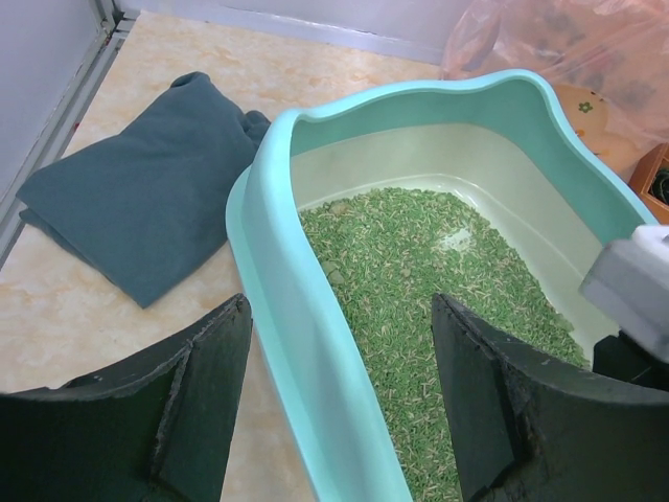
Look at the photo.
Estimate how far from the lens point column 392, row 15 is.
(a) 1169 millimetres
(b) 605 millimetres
(b) 605 millimetres
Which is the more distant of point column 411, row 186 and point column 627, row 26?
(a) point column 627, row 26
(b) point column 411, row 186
(b) point column 411, row 186
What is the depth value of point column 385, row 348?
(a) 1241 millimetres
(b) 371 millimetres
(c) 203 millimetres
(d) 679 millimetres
(b) 371 millimetres
